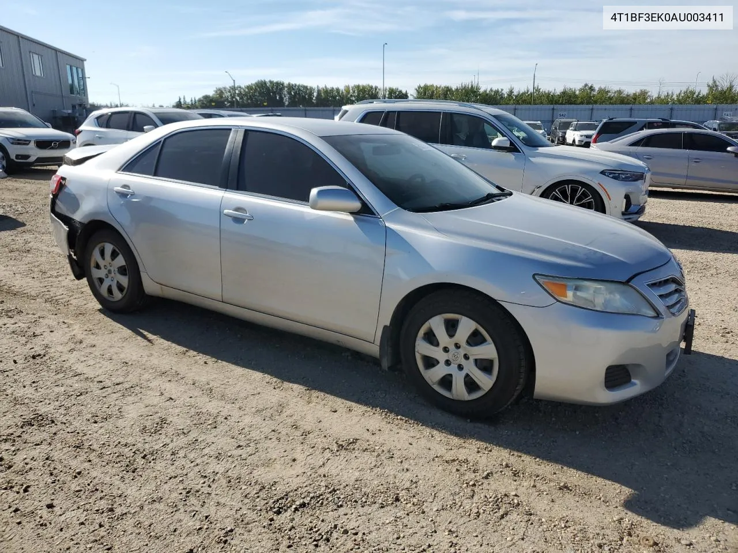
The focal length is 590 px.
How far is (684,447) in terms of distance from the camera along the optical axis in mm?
3217

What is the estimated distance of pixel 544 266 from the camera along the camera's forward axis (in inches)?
124

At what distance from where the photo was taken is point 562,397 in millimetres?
3197

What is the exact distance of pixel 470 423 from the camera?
340 centimetres

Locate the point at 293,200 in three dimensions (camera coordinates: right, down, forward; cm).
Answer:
(-50, -51, 398)

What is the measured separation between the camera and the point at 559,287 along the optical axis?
3094mm

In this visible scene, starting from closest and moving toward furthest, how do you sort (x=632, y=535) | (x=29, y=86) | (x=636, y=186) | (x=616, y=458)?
1. (x=632, y=535)
2. (x=616, y=458)
3. (x=636, y=186)
4. (x=29, y=86)

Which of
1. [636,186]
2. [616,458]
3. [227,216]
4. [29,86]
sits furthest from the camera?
[29,86]

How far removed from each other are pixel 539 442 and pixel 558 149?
6.53m

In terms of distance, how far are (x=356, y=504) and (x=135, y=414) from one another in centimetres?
154

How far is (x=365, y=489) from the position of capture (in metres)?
2.81

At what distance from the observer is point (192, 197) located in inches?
172

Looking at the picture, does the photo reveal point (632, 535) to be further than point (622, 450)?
No

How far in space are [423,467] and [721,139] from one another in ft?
41.3

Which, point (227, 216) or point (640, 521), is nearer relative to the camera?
point (640, 521)

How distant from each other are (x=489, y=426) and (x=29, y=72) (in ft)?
138

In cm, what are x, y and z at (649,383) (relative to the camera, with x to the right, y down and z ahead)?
(152, 58, 322)

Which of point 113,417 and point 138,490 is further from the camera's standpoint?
point 113,417

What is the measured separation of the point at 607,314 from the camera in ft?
10.0

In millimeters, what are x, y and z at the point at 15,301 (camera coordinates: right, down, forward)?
(-3254, 231, 5461)

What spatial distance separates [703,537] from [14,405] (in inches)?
147

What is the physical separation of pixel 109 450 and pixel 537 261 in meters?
2.47

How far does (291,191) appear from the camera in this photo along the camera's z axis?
4023 millimetres
